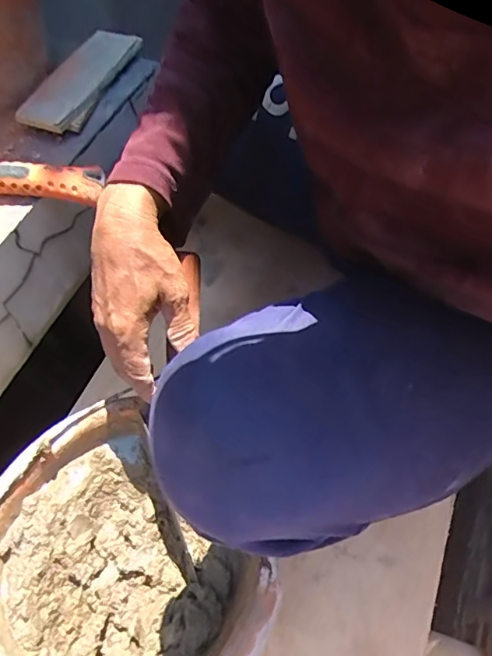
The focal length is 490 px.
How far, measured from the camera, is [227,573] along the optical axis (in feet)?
1.466

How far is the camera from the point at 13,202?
447 mm

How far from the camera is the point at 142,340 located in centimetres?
38.3

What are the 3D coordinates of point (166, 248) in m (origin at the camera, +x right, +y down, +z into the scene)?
(-0.062, -0.062, 0.384)

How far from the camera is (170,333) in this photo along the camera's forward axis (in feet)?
1.296

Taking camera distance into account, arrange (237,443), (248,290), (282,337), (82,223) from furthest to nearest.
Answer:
(248,290) → (82,223) → (282,337) → (237,443)

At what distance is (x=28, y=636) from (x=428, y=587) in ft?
1.211

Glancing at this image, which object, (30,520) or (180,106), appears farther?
(30,520)

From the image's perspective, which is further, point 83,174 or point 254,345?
point 83,174

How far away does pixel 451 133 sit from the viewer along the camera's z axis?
19.2cm

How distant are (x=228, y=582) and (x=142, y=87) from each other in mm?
519

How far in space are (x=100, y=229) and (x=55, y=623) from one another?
32.1cm

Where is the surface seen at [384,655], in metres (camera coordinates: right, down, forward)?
(0.133, 0.313, 0.472)

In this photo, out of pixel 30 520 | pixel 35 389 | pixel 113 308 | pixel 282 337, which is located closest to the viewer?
pixel 282 337

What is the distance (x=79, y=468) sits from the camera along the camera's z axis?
0.459m

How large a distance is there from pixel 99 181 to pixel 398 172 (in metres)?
0.309

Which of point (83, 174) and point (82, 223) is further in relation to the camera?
point (82, 223)

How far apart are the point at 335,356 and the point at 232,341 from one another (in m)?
0.052

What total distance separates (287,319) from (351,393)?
5.7 cm

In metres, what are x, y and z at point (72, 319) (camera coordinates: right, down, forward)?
(-0.226, -0.012, 0.645)

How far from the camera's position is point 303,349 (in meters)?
0.241

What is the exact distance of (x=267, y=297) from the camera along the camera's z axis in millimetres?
755

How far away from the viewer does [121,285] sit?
0.367m
